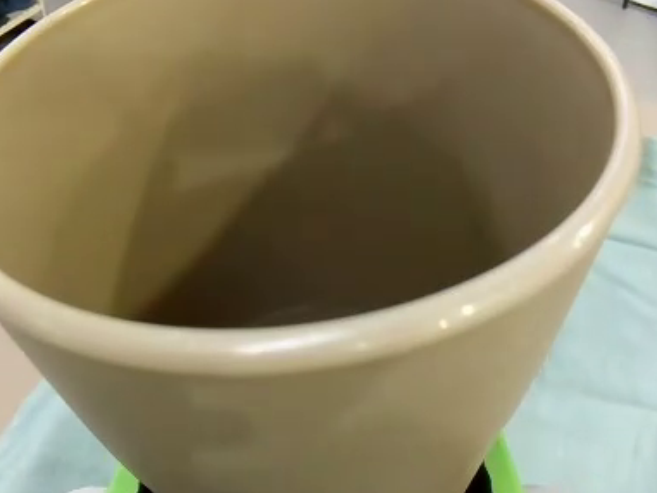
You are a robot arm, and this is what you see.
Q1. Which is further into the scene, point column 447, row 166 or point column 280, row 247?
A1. point column 280, row 247

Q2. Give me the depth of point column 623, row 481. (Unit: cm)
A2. 21.3 cm

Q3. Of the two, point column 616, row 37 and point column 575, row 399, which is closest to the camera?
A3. point column 575, row 399

